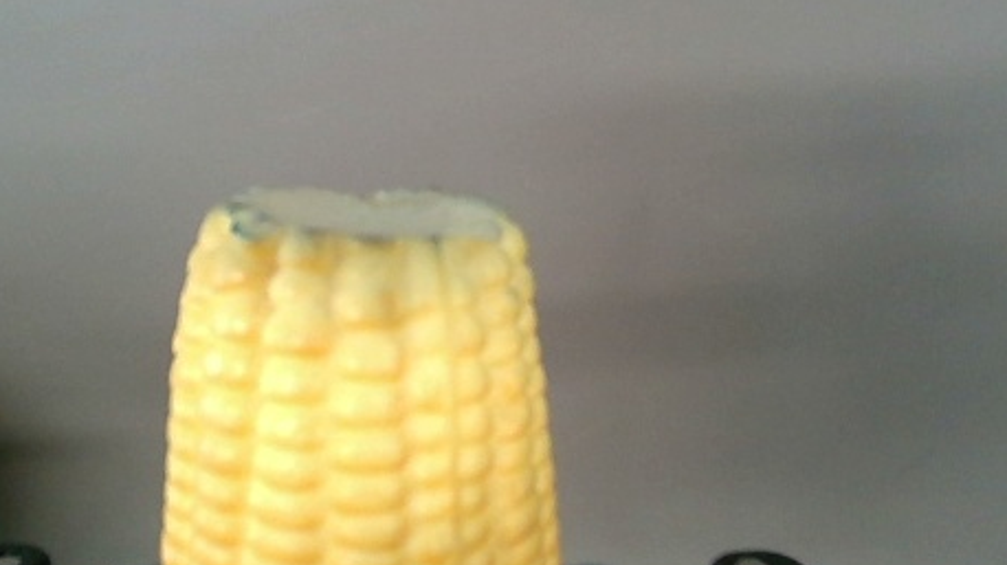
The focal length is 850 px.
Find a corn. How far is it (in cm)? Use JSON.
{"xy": [361, 541], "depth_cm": 9.6}
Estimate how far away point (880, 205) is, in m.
0.314
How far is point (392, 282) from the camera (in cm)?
10.2
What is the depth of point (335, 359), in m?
0.099
